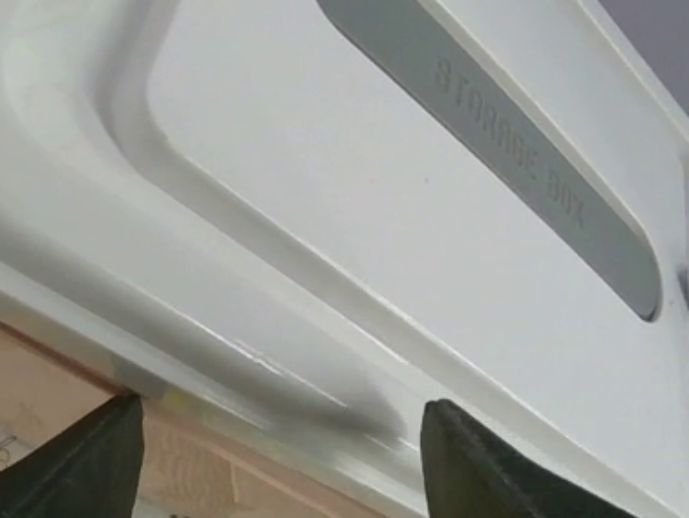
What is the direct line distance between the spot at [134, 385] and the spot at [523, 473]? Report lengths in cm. 6.6 centimeters.
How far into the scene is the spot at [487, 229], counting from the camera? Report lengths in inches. 8.1 inches.
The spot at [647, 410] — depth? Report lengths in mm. 251 millimeters.
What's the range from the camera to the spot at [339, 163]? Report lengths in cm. 17.0 centimeters.
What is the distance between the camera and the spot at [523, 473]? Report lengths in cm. 10.3 centimeters.
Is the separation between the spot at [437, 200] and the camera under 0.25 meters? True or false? True.
